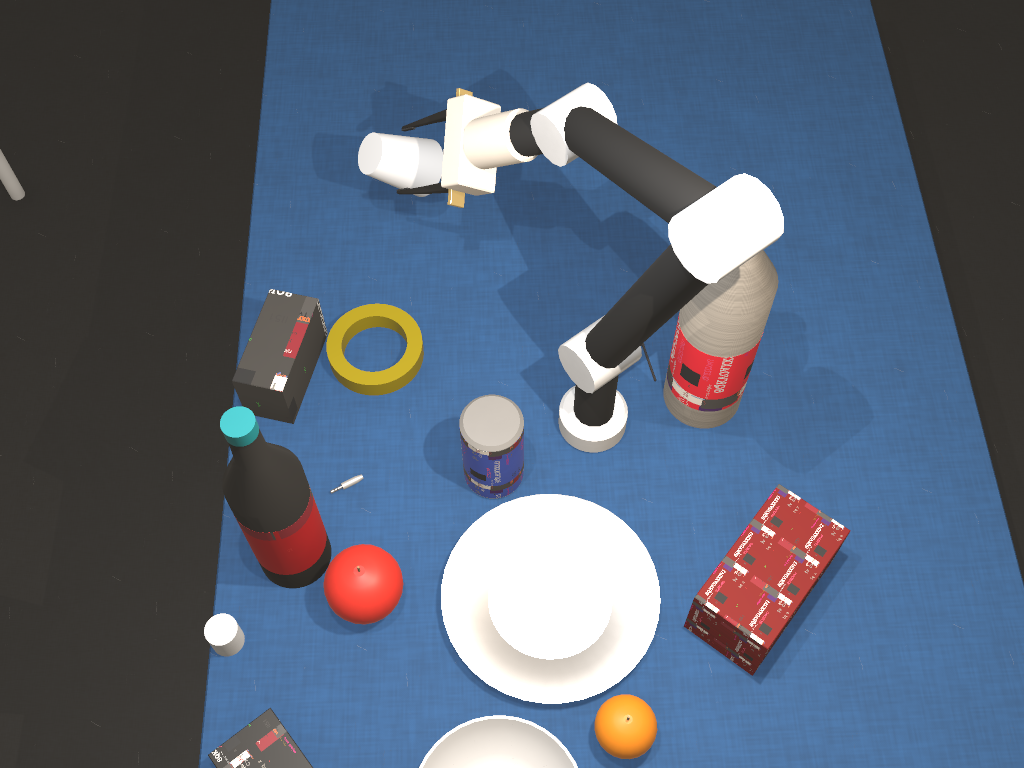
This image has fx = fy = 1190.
- pixel [825, 24] or the cup near [401, 160] nearer camera: cup near [401, 160]
- pixel [46, 41] or pixel [283, 366] nearer camera: pixel [283, 366]
- the box near [281, 356] or pixel [77, 620] nearer camera: box near [281, 356]
- pixel [840, 101] or the plate near [550, 598] nearer camera: plate near [550, 598]
- pixel [261, 346] depth from viewpoint (centimetres): 131
- measured depth of pixel [795, 559] (centimetres): 117
